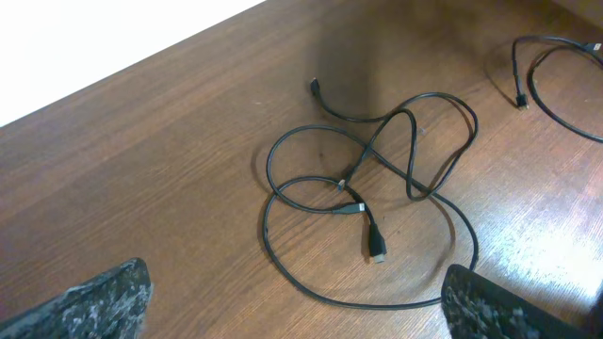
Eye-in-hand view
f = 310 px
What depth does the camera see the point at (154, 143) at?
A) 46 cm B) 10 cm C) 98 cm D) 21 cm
A) 46 cm
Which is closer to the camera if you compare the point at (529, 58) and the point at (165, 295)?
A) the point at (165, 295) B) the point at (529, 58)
A) the point at (165, 295)
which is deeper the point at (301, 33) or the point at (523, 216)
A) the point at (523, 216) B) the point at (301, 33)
B) the point at (301, 33)
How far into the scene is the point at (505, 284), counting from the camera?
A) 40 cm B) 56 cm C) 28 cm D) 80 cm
A) 40 cm
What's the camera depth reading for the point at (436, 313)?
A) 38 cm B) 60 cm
A) 38 cm
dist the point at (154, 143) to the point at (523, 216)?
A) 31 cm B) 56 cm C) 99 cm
B) 56 cm
